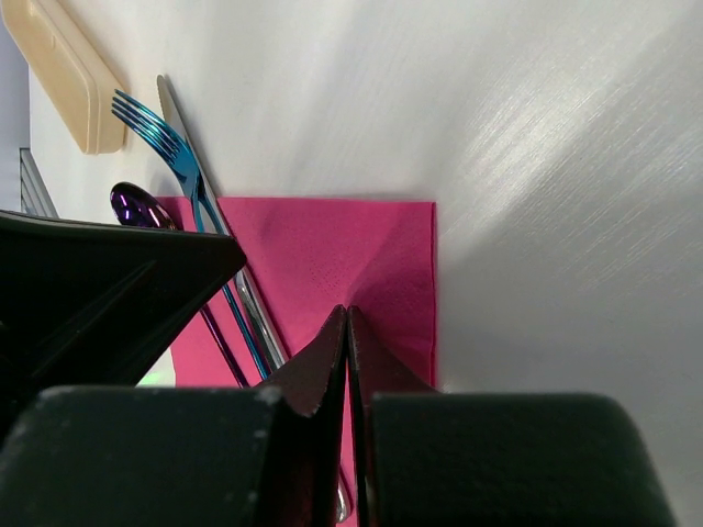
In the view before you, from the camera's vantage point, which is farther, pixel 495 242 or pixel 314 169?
pixel 314 169

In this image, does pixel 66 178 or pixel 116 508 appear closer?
pixel 116 508

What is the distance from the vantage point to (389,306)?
137 millimetres

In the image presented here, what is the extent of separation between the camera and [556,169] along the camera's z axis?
0.095m

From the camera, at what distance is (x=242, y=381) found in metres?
0.210

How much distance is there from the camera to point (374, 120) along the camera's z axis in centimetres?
12.8

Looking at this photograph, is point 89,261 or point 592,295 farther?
point 89,261

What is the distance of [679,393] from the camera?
0.285 ft

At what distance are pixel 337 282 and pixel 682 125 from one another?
0.104 meters

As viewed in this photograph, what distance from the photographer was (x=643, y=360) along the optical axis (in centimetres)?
9.0

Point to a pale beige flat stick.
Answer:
(60,66)

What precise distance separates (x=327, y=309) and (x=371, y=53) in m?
0.086

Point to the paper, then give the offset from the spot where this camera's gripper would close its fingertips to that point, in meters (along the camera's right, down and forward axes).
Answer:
(330,253), offset (-0.005, -0.021, 0.002)

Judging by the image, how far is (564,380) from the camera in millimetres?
103

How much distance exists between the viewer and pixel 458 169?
11.2cm

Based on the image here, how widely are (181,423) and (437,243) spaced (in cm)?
9.7

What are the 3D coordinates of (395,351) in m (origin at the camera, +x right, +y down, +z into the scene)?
(0.014, 0.028, 0.138)

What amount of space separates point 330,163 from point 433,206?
0.043 metres

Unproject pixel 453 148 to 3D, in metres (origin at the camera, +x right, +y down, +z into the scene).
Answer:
(0.026, -0.030, 0.112)
